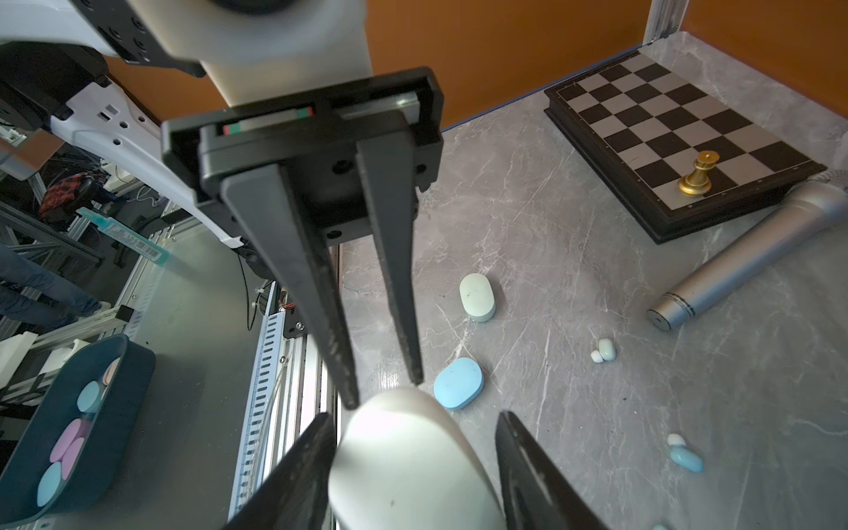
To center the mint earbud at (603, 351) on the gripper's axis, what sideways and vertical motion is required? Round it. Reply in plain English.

The in-plane displacement from the gripper axis to the mint earbud at (603, 351) amounts to 20 cm right and 14 cm down.

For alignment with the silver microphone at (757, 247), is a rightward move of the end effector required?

Yes

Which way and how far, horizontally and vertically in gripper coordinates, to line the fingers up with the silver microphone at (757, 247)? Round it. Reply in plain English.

The alignment correction needed for the silver microphone at (757, 247) in the tool frame is 35 cm right and 4 cm down.

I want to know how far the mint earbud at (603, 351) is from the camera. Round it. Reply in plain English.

The camera is 31 cm from the mint earbud at (603, 351).

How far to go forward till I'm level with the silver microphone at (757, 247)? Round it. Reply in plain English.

Looks like 20 cm.

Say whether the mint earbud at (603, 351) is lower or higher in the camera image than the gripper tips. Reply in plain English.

In the camera image, the mint earbud at (603, 351) appears higher than the gripper tips.

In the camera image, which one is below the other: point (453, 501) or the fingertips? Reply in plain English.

Point (453, 501) appears below the fingertips in the camera image.

